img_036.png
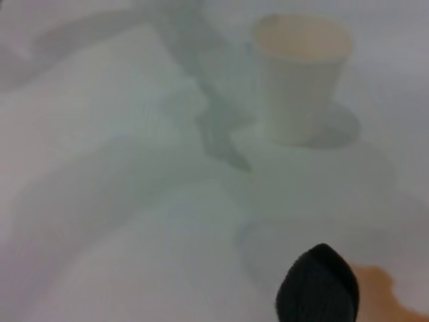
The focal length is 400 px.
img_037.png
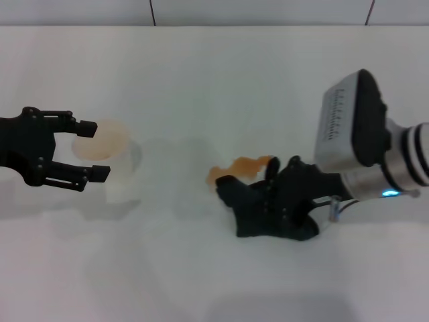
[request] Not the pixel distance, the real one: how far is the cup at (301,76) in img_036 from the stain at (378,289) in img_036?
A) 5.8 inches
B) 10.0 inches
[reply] A
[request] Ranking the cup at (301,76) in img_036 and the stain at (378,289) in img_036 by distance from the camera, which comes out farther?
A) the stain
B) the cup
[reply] B
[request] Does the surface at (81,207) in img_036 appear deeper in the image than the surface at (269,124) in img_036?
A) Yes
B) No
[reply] B
